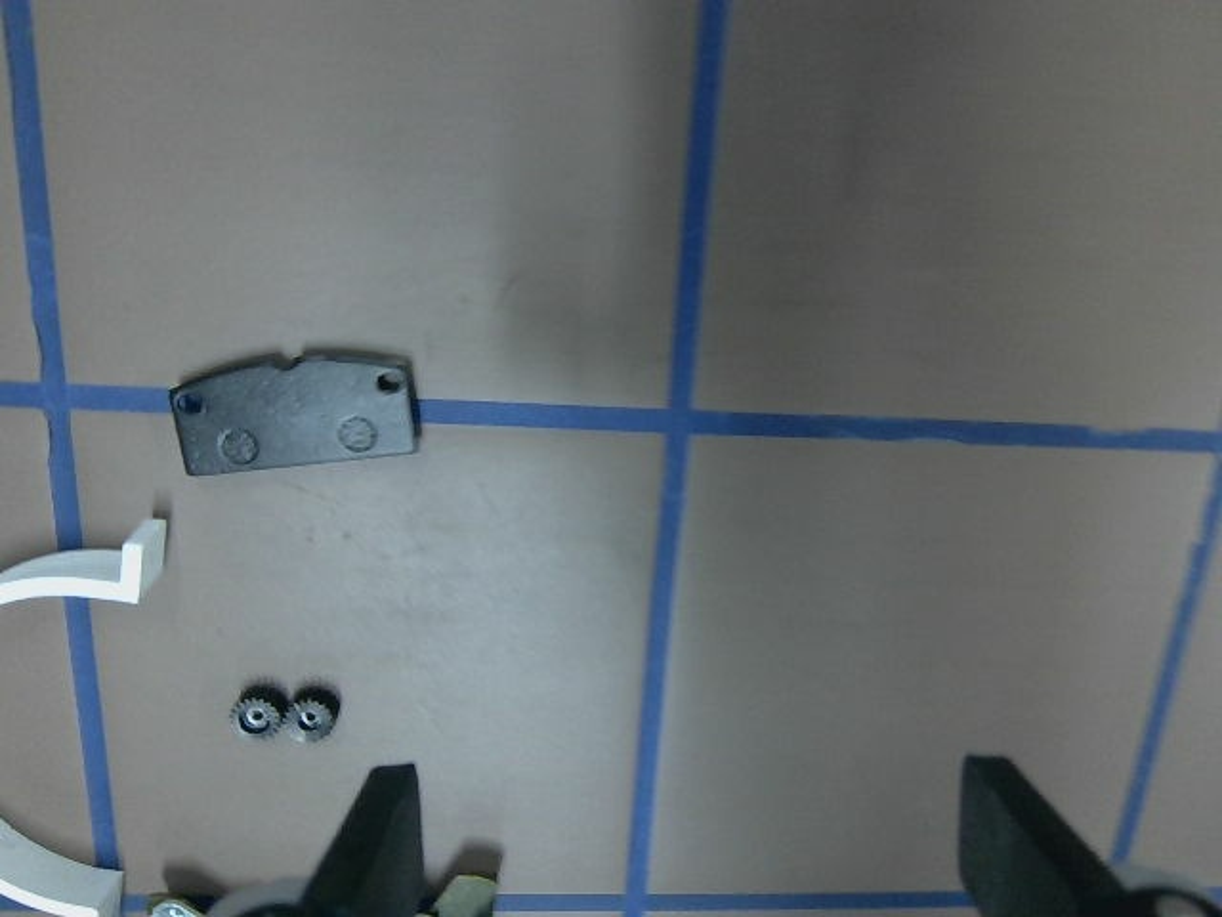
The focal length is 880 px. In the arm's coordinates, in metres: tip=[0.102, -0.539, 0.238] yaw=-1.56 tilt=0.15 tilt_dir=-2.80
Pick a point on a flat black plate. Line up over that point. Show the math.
Flat black plate: at (294, 413)
Spot straight below the gripper: (618, 458)
Error right in the image ≈ -0.139 m
Error up in the image ≈ 0.024 m
Image right, in the arm's axes = (cos(yaw), sin(yaw)) = (cos(-1.56), sin(-1.56)) = (0.011, -1.000)
Image up, in the arm's axes = (-sin(yaw), cos(yaw)) = (1.000, 0.011)
Move = error right · image right + error up · image up = -0.139 · (0.011, -1.000) + 0.024 · (1.000, 0.011) = (0.022, 0.139) m
Goal = tip + move = (0.102, -0.539) + (0.022, 0.139) = (0.124, -0.400) m
Distance to move = √(0.022² + 0.139²) = 0.141 m
Lined up before the move (within 0.02 m)? 0.141 ≥ 0.02, so no
